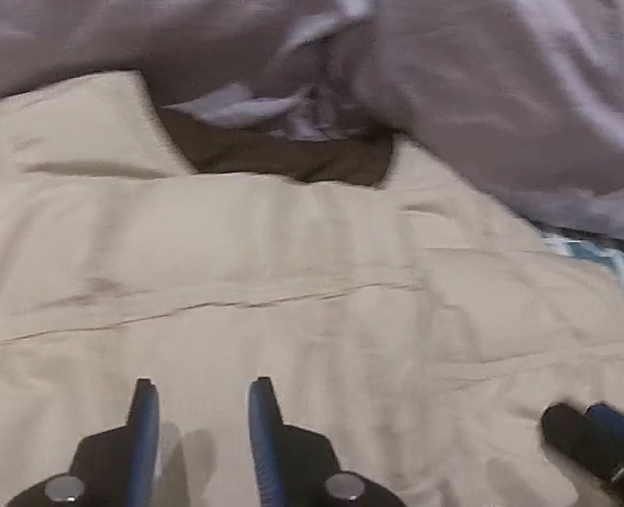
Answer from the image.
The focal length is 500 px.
Input: How far off is the spot at (373, 466) from whoever took this picture? Tell me briefly.
Output: Depth: 15.5 cm.
Input: Calculate the distance from the spot at (7, 19) to the spot at (157, 188). Tell me briefly.
Output: My estimate is 12.9 cm.
Input: camera to the spot at (157, 188) distance pls
Tell me briefly.
Output: 20.0 cm, roughly.
